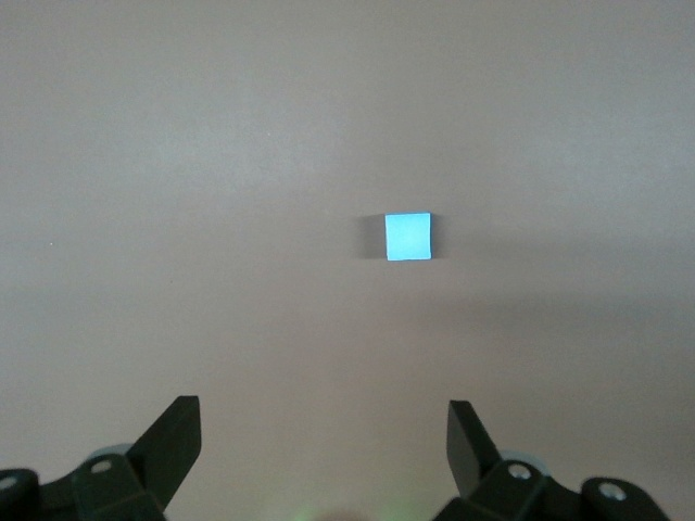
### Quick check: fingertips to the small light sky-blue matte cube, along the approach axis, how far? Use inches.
16.0

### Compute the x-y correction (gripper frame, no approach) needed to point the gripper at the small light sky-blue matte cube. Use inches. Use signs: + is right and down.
3.3, -3.0

